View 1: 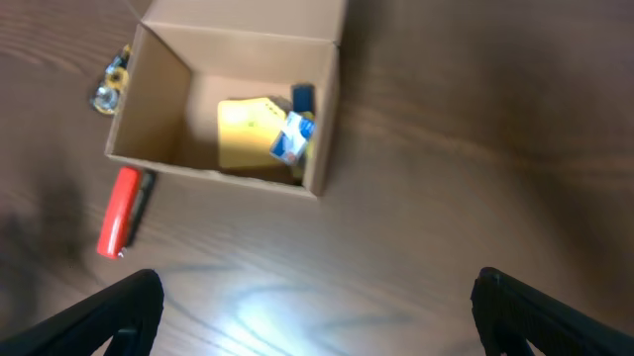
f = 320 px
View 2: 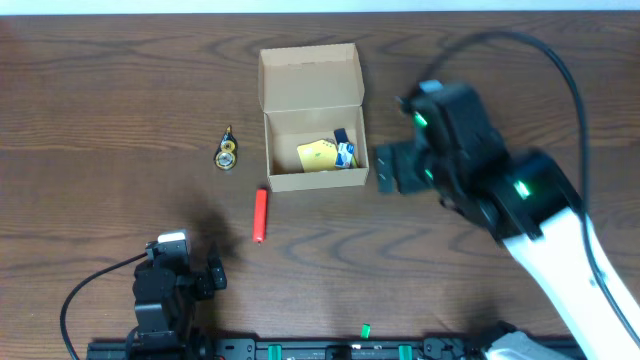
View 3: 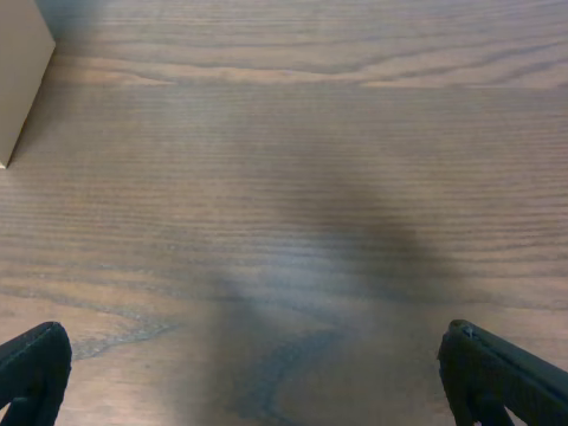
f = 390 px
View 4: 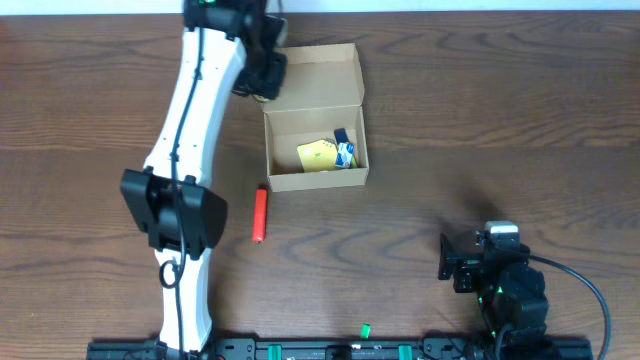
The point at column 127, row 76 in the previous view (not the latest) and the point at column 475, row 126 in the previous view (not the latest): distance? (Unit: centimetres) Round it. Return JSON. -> {"value_cm": 25}
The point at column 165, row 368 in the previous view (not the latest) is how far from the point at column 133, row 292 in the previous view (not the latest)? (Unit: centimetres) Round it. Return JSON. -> {"value_cm": 4}
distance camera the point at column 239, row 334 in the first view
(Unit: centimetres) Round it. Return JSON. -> {"value_cm": 35}
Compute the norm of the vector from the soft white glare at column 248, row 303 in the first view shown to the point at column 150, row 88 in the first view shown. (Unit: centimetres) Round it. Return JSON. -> {"value_cm": 25}
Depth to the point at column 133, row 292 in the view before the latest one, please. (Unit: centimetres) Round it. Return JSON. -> {"value_cm": 20}
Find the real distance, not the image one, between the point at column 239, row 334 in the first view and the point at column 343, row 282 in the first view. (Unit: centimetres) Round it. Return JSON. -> {"value_cm": 13}
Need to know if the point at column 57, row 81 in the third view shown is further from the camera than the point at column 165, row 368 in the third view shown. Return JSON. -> {"value": true}
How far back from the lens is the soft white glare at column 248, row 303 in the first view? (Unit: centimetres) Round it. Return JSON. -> {"value_cm": 36}
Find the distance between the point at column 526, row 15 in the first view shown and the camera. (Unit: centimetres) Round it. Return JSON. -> {"value_cm": 37}
